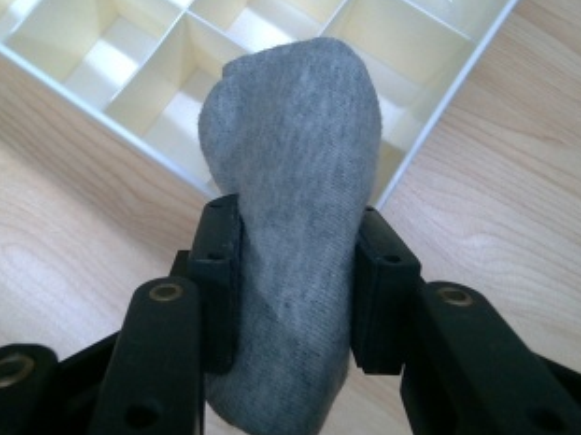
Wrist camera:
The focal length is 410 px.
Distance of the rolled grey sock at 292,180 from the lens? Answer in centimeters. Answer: The rolled grey sock at 292,180 sits about 8.2 centimeters away.
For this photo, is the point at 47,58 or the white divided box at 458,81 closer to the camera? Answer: The white divided box at 458,81 is closer.
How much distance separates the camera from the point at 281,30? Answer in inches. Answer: Maybe 9.3 inches.
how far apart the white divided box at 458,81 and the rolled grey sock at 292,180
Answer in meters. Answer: roughly 0.103 meters
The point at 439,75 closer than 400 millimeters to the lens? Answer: Yep.
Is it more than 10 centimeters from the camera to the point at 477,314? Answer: Nope.
